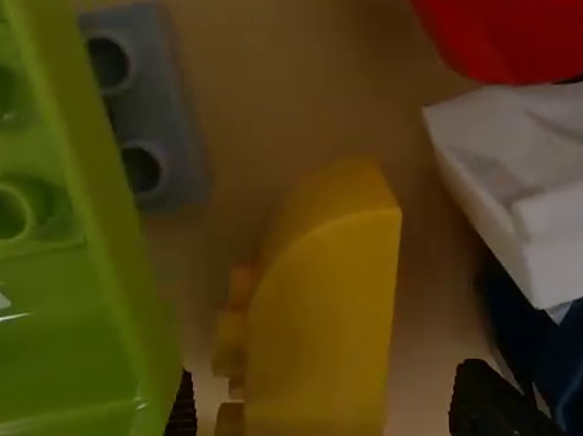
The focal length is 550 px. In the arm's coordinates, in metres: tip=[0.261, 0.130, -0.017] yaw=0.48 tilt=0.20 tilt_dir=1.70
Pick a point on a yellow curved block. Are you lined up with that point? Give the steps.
Yellow curved block: pixel (327, 346)
Where the gripper would land: (326, 394)
Gap right in the image ≈ -0.001 m
Gap up in the image ≈ 0.016 m
Image right, in the arm's axes = (cos(yaw), sin(yaw)) = (cos(0.48), sin(0.48)) = (0.887, 0.462)
Image up, in the arm's axes = (-sin(yaw), cos(yaw)) = (-0.462, 0.887)
Move = gap right * image right + gap up * image up = -0.001 * (0.887, 0.462) + 0.016 * (-0.462, 0.887) = (-0.008, 0.014) m
Target = tip + move = (0.261, 0.130) + (-0.008, 0.014) = (0.253, 0.144) m
Distance to move = sqrt((-0.008)^2 + 0.014^2) = 0.016 m
Lined up (within 0.02 m)? 0.016 < 0.02, so yes
